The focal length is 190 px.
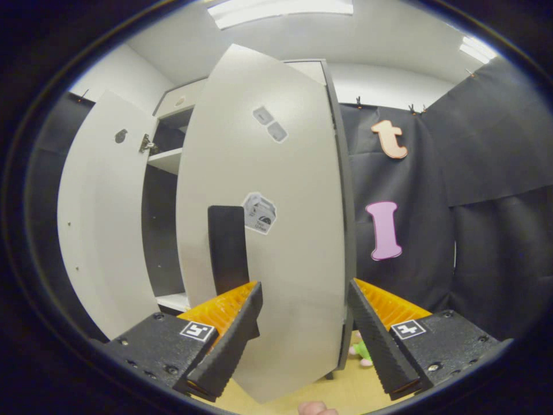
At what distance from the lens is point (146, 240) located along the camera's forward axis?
1.327ft

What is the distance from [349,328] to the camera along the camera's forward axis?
280 mm

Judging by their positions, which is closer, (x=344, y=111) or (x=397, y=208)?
(x=397, y=208)

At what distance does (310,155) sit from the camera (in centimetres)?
29.9

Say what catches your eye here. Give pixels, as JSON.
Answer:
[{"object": "plush toy", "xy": [362, 348]}]

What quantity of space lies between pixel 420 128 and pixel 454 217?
2.122 feet

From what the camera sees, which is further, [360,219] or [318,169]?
[360,219]

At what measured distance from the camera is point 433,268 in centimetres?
64.2

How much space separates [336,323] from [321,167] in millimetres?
333

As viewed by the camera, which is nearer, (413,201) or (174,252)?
(174,252)

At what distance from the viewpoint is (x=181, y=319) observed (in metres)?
0.075

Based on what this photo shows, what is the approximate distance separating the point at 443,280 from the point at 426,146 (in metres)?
0.885

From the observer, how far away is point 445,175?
0.666 m

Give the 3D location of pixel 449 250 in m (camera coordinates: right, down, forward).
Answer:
(0.899, 0.256, 0.622)

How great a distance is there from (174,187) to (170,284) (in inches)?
14.27

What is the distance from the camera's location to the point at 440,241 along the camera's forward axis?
0.651 meters

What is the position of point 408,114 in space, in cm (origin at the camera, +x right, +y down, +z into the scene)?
(83.1, -71.2, 82.1)

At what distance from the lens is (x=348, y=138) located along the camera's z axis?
35.10 inches
